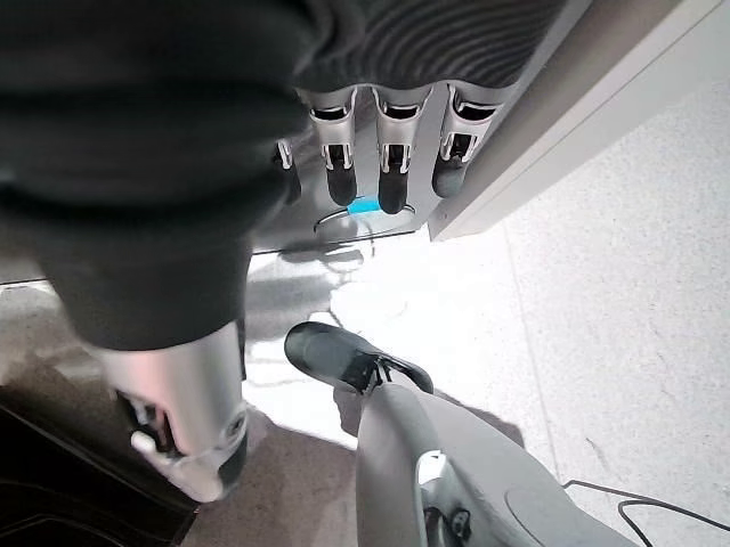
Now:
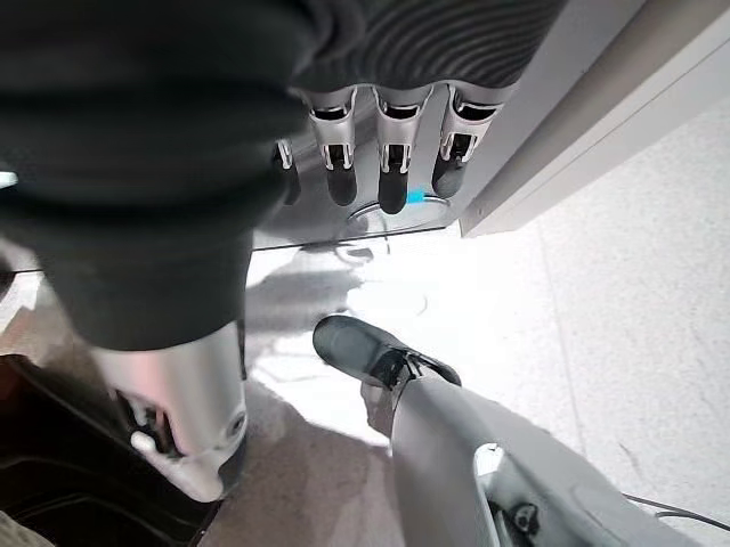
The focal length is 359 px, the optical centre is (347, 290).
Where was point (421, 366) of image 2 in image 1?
[391, 370]
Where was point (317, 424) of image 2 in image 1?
[291, 432]
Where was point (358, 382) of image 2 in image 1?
[330, 388]
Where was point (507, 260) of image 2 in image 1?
[475, 262]
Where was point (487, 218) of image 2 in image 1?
[454, 221]
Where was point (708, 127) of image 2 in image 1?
[664, 128]
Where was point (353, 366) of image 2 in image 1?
[324, 372]
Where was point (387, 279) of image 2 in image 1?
[358, 284]
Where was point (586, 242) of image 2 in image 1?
[550, 242]
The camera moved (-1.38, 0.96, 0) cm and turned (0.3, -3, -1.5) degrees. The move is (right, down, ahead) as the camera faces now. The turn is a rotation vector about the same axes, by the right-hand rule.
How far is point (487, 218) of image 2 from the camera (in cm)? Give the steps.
In image 1: (454, 221)
Lens distortion: small
Corrected for the turn = (454, 221) rotated by (-0.3, 3, 1.5) degrees = (476, 225)
Disparity in x = 476 - 487 = -11 px
Pixels from centre = 476 - 347 = 129 px
Depth = (focal length * move right - pixels from centre * move ahead) / disparity = (359 * (-1.38) - 129 * 0) / (-11) = (-495.42 - 0) / (-11) = -495.42 / (-11) = 45.0 cm
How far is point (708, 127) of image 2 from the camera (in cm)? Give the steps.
In image 1: (664, 128)
Lens distortion: small
Corrected for the turn = (664, 128) rotated by (-0.3, 3, 1.5) degrees = (703, 131)
Disparity in x = 703 - 708 = -5 px, too small to triangulate
Depth ≈ 54.1 cm
